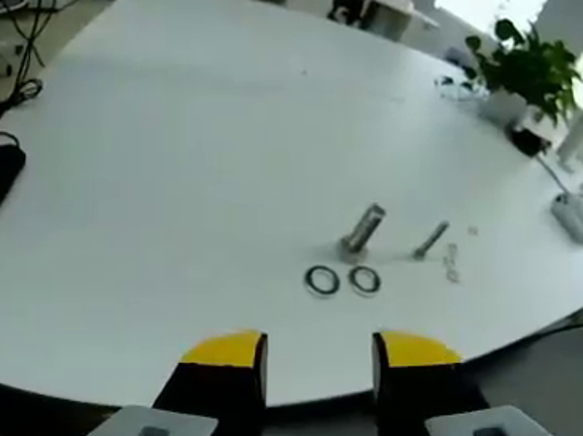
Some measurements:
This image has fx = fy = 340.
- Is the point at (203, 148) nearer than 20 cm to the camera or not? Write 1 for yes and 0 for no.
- 0
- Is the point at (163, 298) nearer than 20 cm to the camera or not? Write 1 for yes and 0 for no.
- 0
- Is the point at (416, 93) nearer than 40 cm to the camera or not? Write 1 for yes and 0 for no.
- 0
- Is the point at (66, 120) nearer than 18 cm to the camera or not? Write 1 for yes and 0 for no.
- 0
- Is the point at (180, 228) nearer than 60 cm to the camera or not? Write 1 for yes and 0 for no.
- 1
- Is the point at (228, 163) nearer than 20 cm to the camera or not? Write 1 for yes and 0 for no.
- 0
